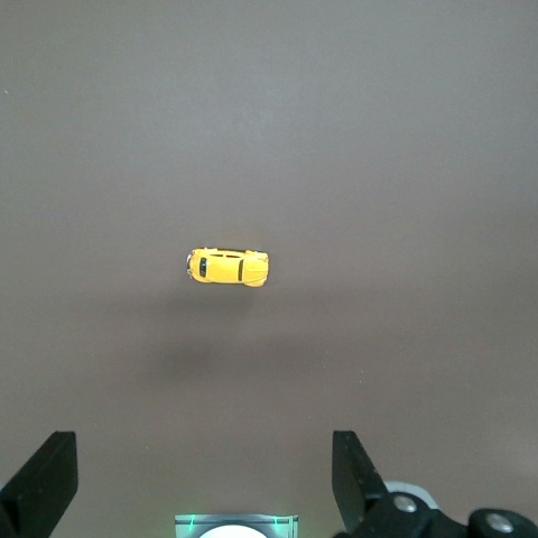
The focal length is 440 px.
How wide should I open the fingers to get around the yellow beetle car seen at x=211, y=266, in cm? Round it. 4 cm
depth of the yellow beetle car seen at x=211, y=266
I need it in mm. That's 569 mm.
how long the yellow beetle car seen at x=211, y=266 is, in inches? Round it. 4 in.
